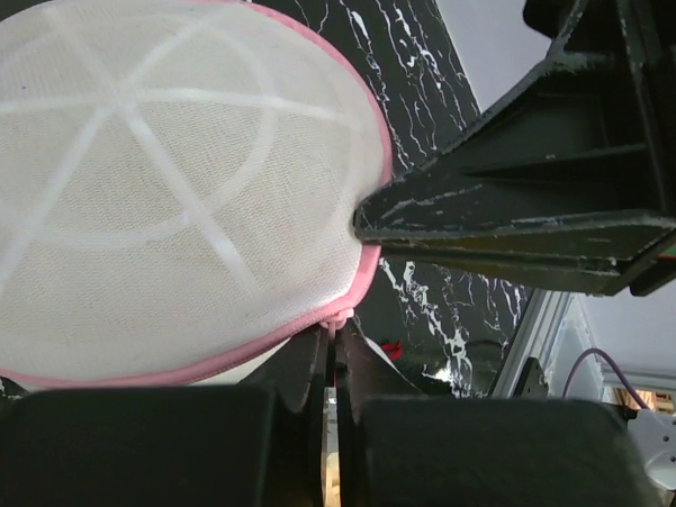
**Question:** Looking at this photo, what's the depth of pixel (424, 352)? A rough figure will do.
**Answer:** approximately 17 in

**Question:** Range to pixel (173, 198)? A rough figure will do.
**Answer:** approximately 5 in

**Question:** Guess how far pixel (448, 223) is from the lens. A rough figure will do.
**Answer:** approximately 5 in

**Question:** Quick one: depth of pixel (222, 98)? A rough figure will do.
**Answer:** approximately 5 in

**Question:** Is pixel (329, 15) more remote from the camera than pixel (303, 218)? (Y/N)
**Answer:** Y

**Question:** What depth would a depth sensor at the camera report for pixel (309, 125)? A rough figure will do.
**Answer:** approximately 5 in

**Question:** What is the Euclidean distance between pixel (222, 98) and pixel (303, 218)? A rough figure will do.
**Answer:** approximately 2 in

